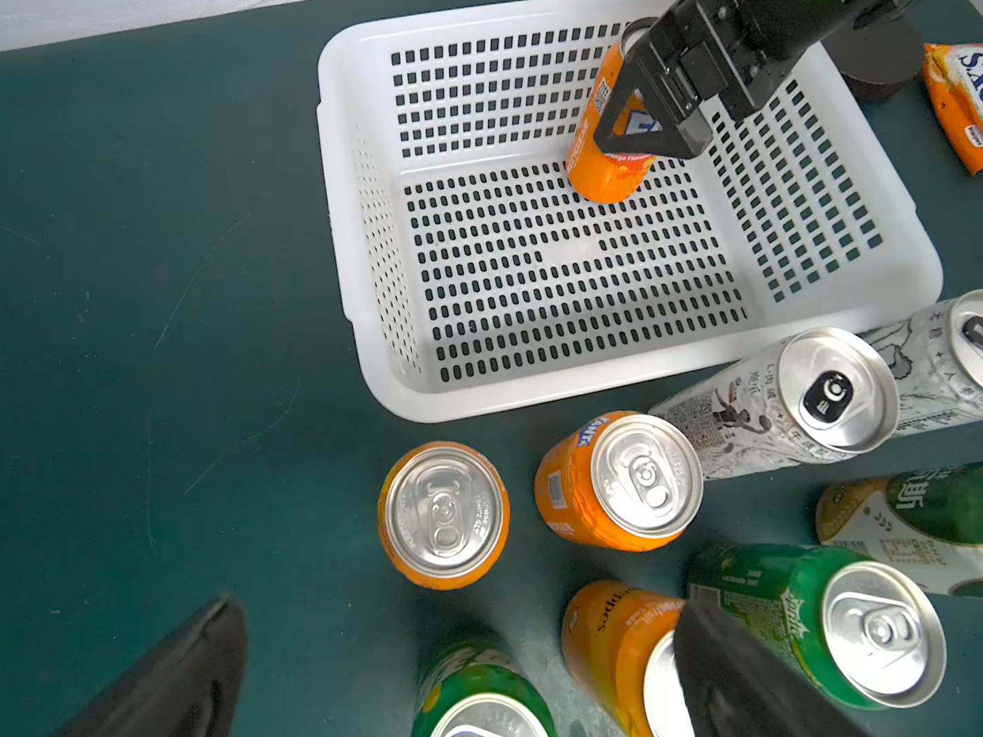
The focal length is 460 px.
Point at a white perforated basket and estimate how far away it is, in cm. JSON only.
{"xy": [353, 270], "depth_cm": 25.5}
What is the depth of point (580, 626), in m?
0.26
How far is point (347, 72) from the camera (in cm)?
30.8
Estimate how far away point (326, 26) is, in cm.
44.9
